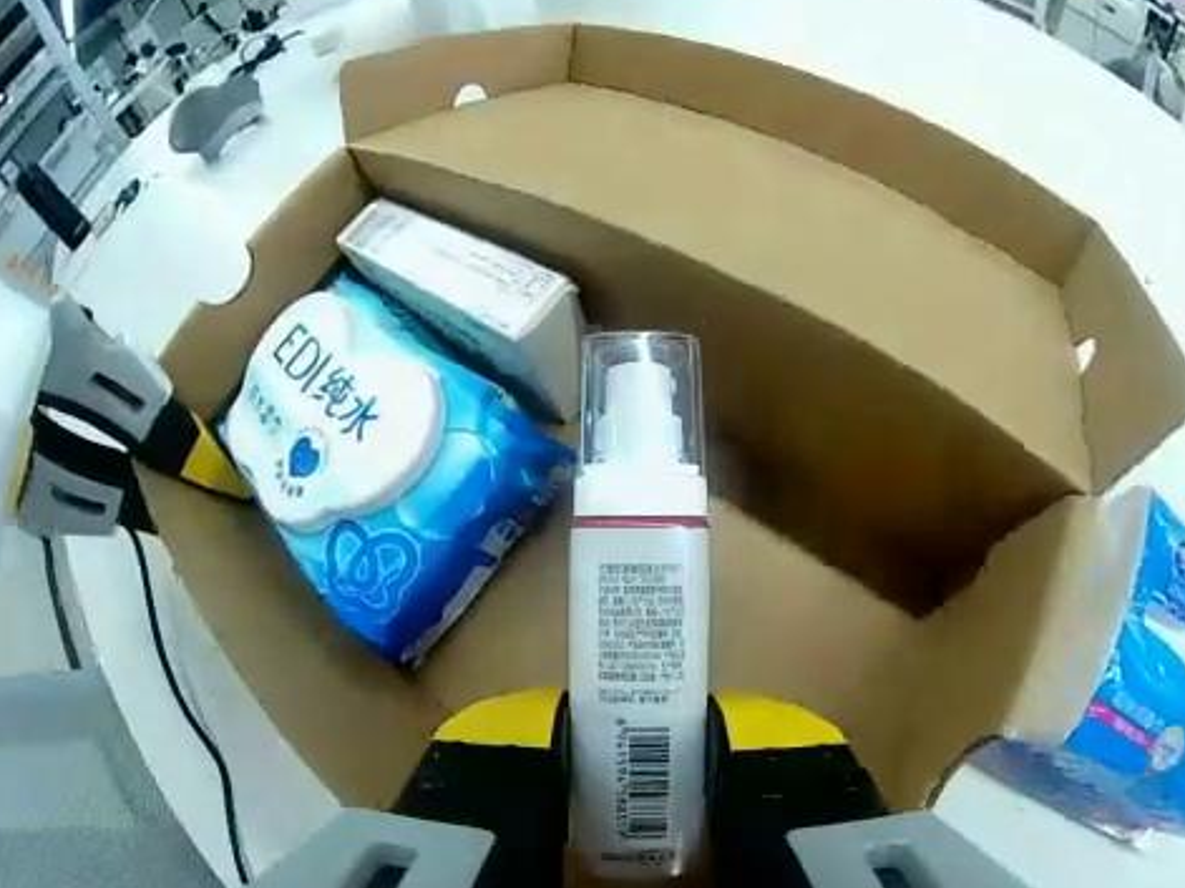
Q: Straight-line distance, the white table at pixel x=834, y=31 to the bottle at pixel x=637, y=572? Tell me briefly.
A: Best guess: 52.1 cm.
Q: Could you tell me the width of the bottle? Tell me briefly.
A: About 2.7 cm, judging by the image.
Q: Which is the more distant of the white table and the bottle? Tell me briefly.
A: the white table
